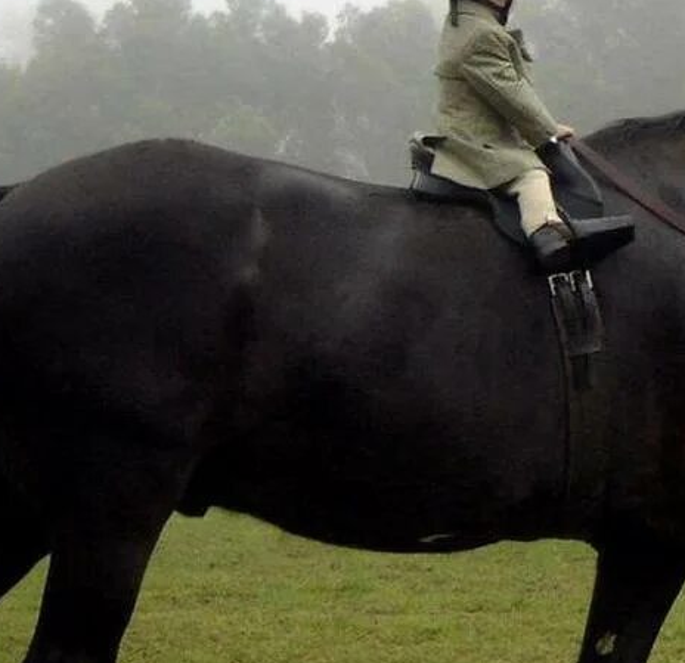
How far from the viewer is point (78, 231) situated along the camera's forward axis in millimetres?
5523

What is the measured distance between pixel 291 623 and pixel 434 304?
5293 millimetres

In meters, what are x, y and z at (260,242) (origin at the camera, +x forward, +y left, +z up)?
(5.56, 0.23, 0.25)

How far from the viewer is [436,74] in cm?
582

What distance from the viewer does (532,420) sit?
18.1ft

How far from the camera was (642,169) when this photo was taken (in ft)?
19.6

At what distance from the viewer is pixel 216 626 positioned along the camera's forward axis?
1050cm

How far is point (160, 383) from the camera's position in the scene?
5422mm

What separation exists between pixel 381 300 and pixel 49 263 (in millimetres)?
923

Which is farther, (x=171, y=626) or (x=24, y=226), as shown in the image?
(x=171, y=626)

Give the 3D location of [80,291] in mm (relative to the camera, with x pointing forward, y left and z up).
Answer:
(5473, 719, 109)

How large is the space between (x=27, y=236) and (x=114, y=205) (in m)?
0.26

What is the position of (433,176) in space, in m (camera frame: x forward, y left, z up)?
(5.82, -0.27, 0.46)

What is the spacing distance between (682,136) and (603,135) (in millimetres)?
261

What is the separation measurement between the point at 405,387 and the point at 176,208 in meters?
0.81

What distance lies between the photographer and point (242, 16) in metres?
59.2

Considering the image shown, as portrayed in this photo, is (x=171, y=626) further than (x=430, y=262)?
Yes

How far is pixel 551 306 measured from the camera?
5556 millimetres

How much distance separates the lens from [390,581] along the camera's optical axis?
1185 centimetres

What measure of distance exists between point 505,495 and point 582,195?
35.6 inches
